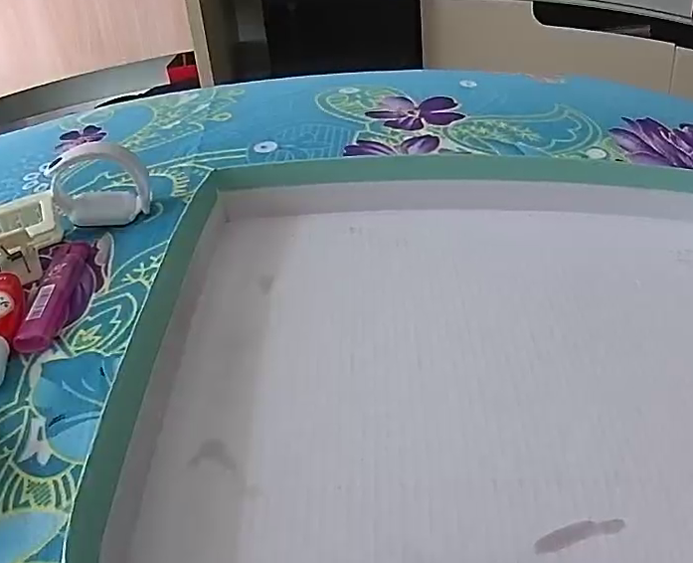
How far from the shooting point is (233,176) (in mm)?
306

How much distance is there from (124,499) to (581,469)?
0.15 metres

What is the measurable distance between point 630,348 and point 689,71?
1489mm

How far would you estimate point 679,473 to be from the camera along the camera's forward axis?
6.91 inches

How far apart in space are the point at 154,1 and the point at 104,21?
13.4 cm

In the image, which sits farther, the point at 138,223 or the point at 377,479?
the point at 138,223

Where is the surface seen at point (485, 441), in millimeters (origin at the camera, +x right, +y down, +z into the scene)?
(46, 51, 192)

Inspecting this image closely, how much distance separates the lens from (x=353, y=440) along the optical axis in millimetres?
196

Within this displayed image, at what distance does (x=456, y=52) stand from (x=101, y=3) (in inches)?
33.16

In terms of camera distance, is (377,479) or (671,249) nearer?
(377,479)

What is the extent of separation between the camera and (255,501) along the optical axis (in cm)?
17.8

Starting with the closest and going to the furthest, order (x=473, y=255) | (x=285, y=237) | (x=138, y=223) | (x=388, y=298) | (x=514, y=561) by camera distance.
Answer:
1. (x=514, y=561)
2. (x=388, y=298)
3. (x=473, y=255)
4. (x=285, y=237)
5. (x=138, y=223)

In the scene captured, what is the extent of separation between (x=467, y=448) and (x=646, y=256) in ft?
0.51

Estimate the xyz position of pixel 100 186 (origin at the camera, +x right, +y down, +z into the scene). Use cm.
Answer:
(-15.5, -6.8, 37.2)

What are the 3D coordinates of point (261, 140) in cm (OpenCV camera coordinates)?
(-5.4, -9.5, 39.7)

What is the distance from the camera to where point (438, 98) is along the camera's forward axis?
17.22 inches

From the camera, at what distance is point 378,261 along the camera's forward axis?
0.28 meters

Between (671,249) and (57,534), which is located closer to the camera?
(57,534)

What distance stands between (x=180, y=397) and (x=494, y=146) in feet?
0.85

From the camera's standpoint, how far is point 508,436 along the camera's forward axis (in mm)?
193

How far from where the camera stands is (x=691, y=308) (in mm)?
245

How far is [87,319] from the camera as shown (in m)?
0.27

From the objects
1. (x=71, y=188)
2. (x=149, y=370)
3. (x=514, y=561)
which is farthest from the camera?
(x=71, y=188)
